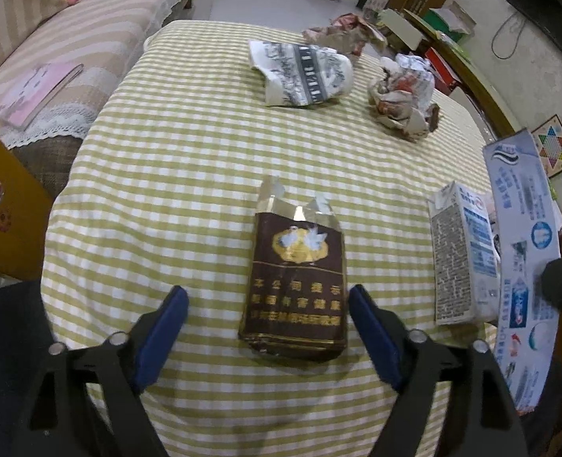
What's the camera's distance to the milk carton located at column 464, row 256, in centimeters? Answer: 13.8 centimeters.
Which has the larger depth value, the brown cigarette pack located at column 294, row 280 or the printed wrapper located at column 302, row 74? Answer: The printed wrapper.
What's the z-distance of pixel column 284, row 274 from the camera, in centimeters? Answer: 11.1 centimeters.
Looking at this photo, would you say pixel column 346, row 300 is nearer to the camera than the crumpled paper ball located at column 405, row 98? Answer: Yes.
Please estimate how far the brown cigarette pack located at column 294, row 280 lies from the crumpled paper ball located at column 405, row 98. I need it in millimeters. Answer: 195 millimeters.
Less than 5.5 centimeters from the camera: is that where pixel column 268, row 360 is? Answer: No.
